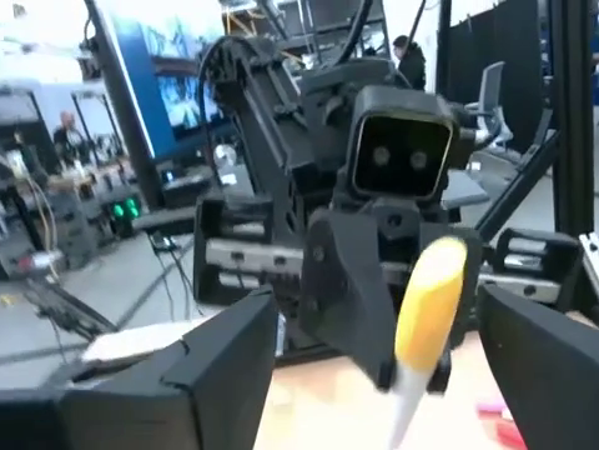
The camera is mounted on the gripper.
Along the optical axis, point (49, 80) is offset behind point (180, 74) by 3481 millimetres.
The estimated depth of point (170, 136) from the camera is 940 millimetres.
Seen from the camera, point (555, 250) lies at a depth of 187 millimetres.
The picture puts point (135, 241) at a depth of 4729 millimetres.
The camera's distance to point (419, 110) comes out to 183 millimetres.
